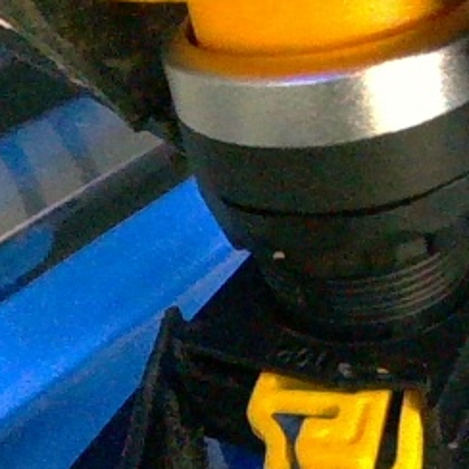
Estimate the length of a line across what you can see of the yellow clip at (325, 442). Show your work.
True size ≈ 1.6 cm
Endpoints: (255, 434), (423, 454)
Size in the image = √((423 − 255)² + (454 − 434)²) = 169 px
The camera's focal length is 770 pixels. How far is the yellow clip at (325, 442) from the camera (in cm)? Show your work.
Depth = focal length × true size / size in the image = 770 × 1.6 / 169 = 7.3 cm
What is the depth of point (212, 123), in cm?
6.6
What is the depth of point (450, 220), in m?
0.07
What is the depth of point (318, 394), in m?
0.07
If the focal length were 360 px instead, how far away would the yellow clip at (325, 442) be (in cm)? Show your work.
Depth = focal length × true size / size in the image = 360 × 1.6 / 169 = 3.4 cm
